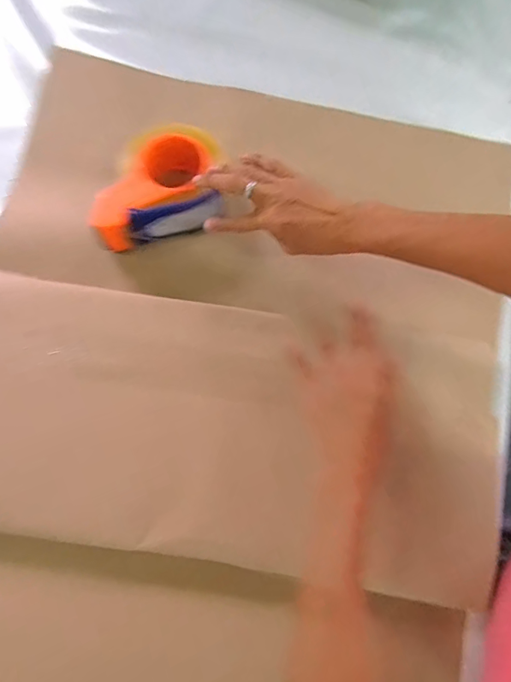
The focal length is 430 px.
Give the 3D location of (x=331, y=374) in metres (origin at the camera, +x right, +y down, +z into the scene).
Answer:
(0.072, 0.032, 0.413)

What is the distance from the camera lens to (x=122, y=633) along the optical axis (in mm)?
468

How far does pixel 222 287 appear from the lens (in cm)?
53.2

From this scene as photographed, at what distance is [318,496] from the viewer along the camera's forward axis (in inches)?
15.46

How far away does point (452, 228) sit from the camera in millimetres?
358

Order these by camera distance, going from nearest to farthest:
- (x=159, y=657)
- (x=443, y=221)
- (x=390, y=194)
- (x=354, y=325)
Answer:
(x=443, y=221)
(x=354, y=325)
(x=159, y=657)
(x=390, y=194)

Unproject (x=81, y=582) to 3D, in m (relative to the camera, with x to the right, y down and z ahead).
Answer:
(-0.186, 0.259, 0.465)

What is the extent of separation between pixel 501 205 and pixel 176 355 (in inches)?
17.53

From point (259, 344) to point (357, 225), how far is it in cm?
15.5

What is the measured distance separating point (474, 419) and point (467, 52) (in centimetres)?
50.8

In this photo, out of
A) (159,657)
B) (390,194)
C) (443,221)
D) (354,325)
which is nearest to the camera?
(443,221)

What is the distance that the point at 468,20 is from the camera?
604 mm

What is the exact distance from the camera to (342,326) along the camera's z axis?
0.418 m

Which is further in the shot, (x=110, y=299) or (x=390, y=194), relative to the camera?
(x=390, y=194)

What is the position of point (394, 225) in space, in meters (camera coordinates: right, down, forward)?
(0.122, -0.102, 0.382)

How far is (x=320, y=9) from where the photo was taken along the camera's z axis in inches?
23.94

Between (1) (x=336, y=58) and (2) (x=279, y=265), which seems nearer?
(2) (x=279, y=265)

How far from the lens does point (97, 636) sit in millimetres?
465

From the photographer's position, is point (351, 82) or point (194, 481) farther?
point (351, 82)

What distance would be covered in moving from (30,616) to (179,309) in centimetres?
36.2

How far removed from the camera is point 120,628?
468 millimetres

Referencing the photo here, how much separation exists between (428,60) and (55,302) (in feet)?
1.937
